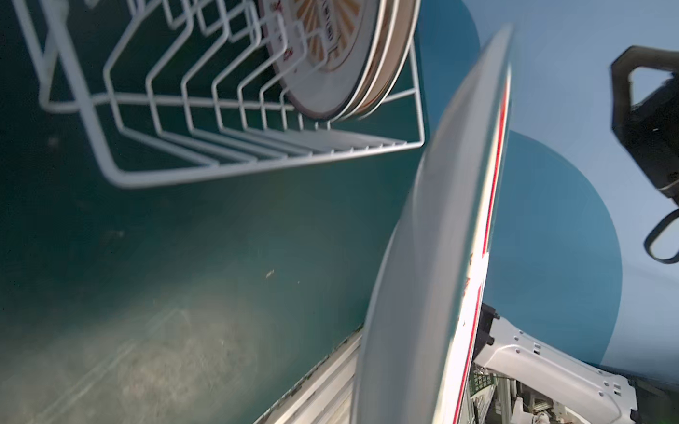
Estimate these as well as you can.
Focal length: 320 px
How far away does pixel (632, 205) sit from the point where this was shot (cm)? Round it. 58cm
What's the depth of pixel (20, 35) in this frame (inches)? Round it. 8in
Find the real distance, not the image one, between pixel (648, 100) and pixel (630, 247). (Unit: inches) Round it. 20in
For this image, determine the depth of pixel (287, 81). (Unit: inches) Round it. 14in
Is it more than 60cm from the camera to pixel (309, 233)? No
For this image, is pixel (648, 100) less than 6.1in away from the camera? No
